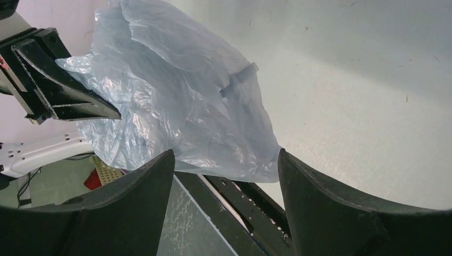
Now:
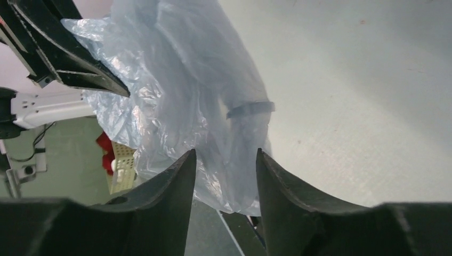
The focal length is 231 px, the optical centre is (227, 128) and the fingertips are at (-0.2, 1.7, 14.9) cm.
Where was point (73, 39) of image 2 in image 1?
[66, 75]
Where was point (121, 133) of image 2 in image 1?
[118, 157]
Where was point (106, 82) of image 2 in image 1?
[98, 109]
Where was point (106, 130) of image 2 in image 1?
[103, 157]
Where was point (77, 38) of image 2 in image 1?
[69, 73]
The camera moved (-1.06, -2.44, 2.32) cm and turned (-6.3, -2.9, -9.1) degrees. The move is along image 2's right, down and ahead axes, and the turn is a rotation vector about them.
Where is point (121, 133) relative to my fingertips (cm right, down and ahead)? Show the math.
Same point in image 1: (118, 157)
Lens distortion: small
Without the rotation = (118, 157) rotated by (6.3, 2.9, 9.1) degrees = (131, 115)
Parallax in y = 115 − 133 = -18 px
Pixels from centre = 115 − 128 = -13 px
Depth = (focal length × move down − pixels from centre × move ahead) / parallax = (231 × (-2.44) − (-13) × 2.32) / (-18) = (-563.64 − (-30.16)) / (-18) = -533.48 / (-18) = 29.6 cm
Right of the camera ≈ -13.8 cm
Down from the camera ≈ 0.6 cm
From the fingertips = (right, down, depth) − fingertips = (-13.8, 0.6, 29.6) − (-0.2, 1.7, 14.9) = (-13.6, -1.1, 14.7) cm
Would closing now pinch that exact spot? no
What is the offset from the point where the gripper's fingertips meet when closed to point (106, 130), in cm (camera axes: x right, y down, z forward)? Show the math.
Same point in image 1: (103, 157)
Lens distortion: small
Without the rotation = (103, 157) rotated by (6.3, 2.9, 9.1) degrees = (117, 113)
Parallax in y = 113 − 130 = -17 px
Pixels from centre = 113 − 128 = -15 px
Depth = (focal length × move down − pixels from centre × move ahead) / parallax = (231 × (-2.44) − (-15) × 2.32) / (-17) = (-563.64 − (-34.8)) / (-17) = -528.84 / (-17) = 31.1 cm
Right of the camera ≈ -16.5 cm
Down from the camera ≈ 0.4 cm
From the fingertips = (right, down, depth) − fingertips = (-16.5, 0.4, 31.1) − (-0.2, 1.7, 14.9) = (-16.3, -1.3, 16.2) cm
Would closing now pinch that exact spot? no
